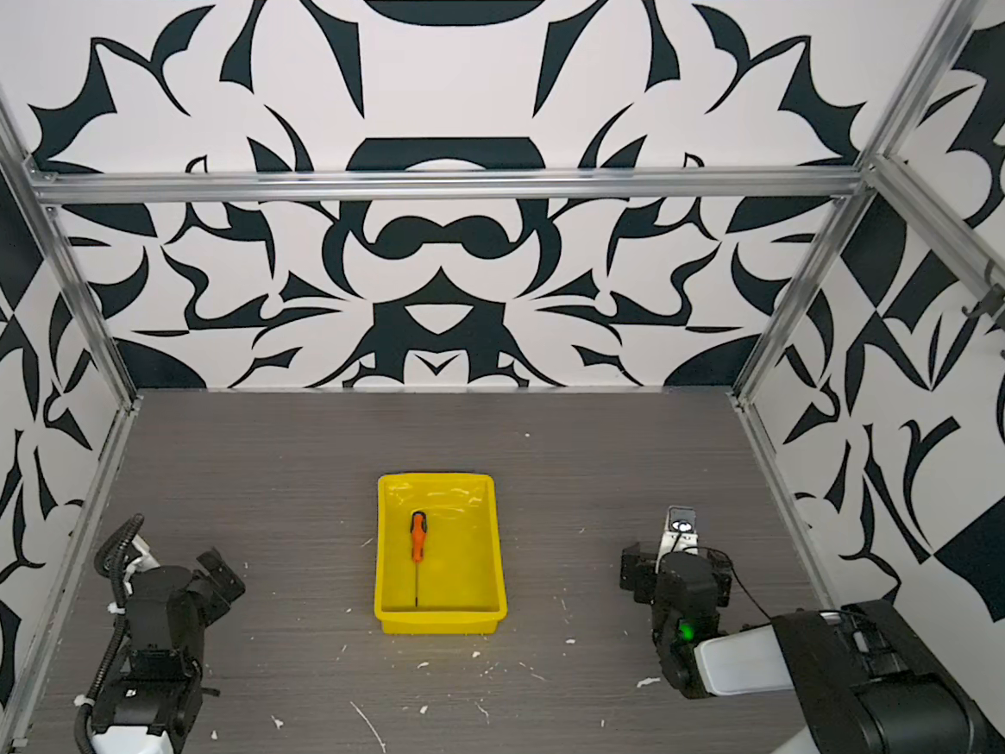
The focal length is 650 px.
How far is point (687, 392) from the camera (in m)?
1.25
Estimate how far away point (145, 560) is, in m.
0.73
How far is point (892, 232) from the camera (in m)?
0.89
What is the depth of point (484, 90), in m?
0.87
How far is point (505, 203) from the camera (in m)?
1.00
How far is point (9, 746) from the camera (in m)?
0.86
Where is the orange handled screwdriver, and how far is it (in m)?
(417, 525), 1.019 m
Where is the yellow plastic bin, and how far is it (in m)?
(438, 564), 0.996 m
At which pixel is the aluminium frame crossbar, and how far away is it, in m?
(39, 185), 0.933 m
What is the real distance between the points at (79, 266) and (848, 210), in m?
1.20
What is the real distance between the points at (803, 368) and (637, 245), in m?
0.36
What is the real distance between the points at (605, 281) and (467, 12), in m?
0.47
